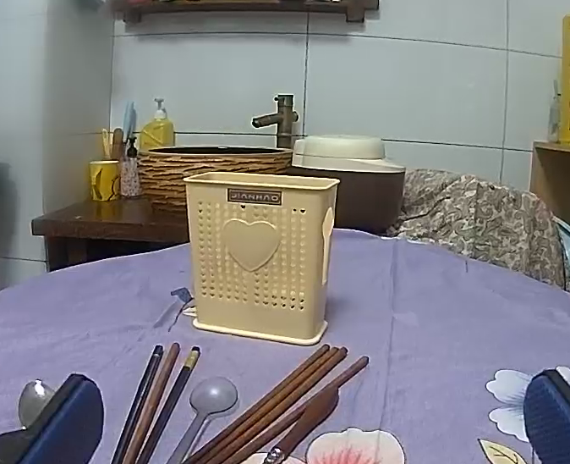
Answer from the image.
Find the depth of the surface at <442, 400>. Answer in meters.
0.389 m.

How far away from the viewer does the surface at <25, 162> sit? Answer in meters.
1.131 m.

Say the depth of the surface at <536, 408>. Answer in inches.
4.0 in.

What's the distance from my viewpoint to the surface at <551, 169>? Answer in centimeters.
140.6 cm.

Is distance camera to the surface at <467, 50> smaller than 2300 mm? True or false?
True.

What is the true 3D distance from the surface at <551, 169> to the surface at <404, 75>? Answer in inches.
20.7 in.

